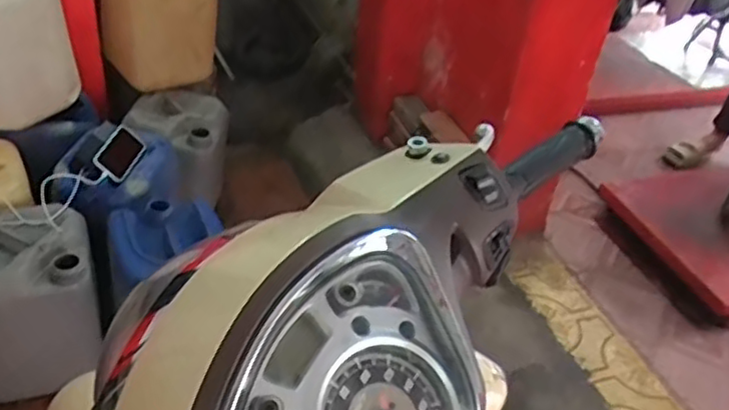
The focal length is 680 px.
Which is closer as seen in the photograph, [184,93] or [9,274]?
[9,274]

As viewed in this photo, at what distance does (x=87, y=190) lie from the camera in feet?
5.328

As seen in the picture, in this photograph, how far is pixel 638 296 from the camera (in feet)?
6.637

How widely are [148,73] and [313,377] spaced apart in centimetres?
182.7

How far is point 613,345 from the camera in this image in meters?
1.825

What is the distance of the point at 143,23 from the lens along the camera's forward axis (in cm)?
196.8

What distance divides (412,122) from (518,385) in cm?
103.7

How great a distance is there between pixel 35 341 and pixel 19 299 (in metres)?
0.114

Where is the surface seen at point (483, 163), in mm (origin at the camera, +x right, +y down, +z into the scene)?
(86, -30, 493)

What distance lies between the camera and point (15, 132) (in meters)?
1.787

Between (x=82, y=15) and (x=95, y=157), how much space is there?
0.553 meters

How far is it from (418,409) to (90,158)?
1448 mm

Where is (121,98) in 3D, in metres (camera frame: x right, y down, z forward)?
(-0.752, -0.330, 2.101)

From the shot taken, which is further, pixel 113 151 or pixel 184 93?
pixel 184 93

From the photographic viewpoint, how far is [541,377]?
1.605 metres

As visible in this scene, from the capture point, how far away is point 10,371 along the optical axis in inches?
57.44

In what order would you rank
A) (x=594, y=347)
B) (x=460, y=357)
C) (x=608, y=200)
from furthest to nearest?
(x=608, y=200), (x=594, y=347), (x=460, y=357)

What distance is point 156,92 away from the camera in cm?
205.5

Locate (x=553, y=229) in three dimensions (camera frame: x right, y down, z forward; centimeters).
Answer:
(65.7, 8.5, 236.0)

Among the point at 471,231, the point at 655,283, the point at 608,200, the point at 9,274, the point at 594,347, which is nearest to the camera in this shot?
the point at 471,231

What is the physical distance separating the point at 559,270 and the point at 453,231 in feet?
5.498

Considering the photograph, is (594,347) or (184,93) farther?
(184,93)

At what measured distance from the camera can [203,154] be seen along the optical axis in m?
1.942
